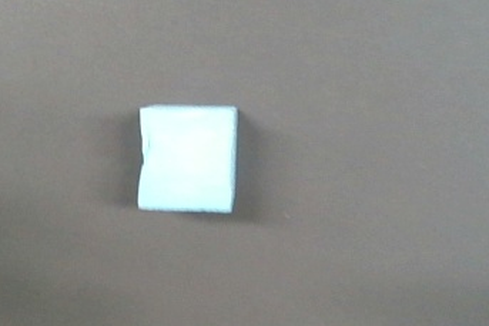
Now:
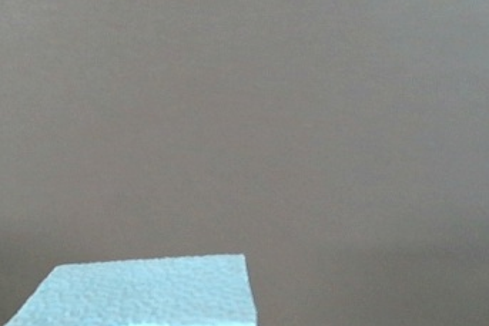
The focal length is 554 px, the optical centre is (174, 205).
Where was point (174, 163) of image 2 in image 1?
[287, 56]
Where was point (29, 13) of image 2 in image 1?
out of view
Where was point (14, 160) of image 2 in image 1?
[90, 16]
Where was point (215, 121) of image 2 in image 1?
[350, 12]
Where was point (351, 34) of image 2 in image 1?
out of view
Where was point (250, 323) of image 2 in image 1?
moved
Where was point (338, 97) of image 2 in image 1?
out of view
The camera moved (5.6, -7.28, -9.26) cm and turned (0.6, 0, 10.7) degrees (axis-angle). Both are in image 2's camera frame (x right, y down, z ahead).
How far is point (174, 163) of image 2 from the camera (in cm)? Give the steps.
In image 1: (287, 56)
Lens distortion: small
With the camera's turn undone = (287, 56) rotated by (-0.6, 0, -10.7) degrees = (258, 44)
Parallax in y = 44 - 163 = -119 px
Pixels from centre = 44 - 205 = -161 px
Depth = (focal length × move down - pixels from centre × move ahead) / parallax = (554 × (-7.28) - (-161) × (-9.26)) / (-119) = (-4033.12 - 1490.86) / (-119) = -5523.98 / (-119) = 46.4 cm
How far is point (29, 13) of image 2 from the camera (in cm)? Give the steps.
In image 1: out of view, so can't triangulate
Depth by eye ≈ 44.1 cm
